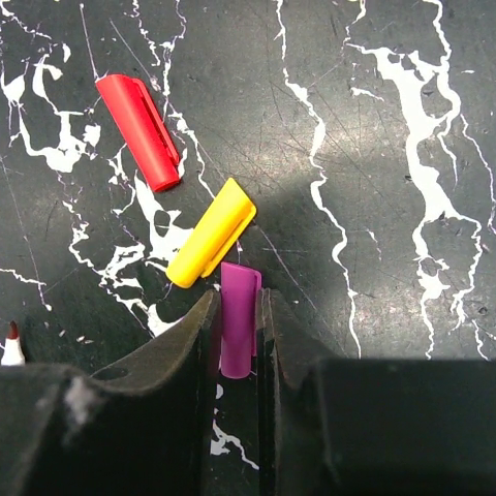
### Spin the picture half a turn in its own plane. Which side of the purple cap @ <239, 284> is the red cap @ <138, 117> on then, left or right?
Right.

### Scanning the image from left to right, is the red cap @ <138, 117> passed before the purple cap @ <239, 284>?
Yes.

